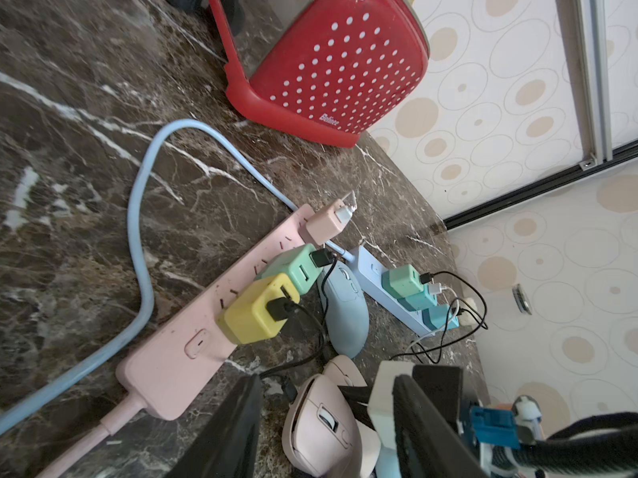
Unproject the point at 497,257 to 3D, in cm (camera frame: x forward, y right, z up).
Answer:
(83.6, 56.7, -5.4)

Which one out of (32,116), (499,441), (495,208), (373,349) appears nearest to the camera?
(499,441)

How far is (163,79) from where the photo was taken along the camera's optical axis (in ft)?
0.86

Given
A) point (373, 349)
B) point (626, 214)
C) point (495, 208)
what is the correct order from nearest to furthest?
point (373, 349) < point (626, 214) < point (495, 208)

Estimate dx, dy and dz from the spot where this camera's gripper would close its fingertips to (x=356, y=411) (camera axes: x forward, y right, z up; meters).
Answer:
(0.134, 0.031, -0.089)

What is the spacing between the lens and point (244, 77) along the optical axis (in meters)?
0.29

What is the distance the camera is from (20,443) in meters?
0.13

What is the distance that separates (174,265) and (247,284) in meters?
0.06

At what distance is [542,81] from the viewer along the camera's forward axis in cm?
58.8

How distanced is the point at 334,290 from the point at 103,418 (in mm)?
215

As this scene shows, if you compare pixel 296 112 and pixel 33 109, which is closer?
pixel 33 109

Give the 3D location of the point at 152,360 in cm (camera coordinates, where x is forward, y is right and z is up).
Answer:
(15.8, -9.7, -6.7)

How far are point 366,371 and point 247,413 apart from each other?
0.966ft

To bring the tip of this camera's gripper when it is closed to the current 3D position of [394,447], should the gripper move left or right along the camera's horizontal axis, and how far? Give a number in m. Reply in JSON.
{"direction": "right", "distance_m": 0.036}

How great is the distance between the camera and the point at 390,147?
0.75m

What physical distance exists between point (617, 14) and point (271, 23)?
66.2cm

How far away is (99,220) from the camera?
18.6cm

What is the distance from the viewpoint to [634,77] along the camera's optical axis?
56.7cm

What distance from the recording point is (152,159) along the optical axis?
8.70 inches

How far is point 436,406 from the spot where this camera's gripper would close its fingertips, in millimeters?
62

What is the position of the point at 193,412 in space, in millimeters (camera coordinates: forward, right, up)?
(189, -88, -114)

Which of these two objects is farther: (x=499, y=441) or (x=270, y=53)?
(x=270, y=53)

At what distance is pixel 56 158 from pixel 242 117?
7.59 inches

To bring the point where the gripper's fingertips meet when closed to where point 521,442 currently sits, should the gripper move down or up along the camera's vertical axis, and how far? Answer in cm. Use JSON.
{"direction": "down", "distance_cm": 3.3}

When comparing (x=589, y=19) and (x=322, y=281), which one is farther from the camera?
(x=589, y=19)

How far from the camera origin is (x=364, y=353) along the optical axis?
0.35 m

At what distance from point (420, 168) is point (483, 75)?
0.26 m
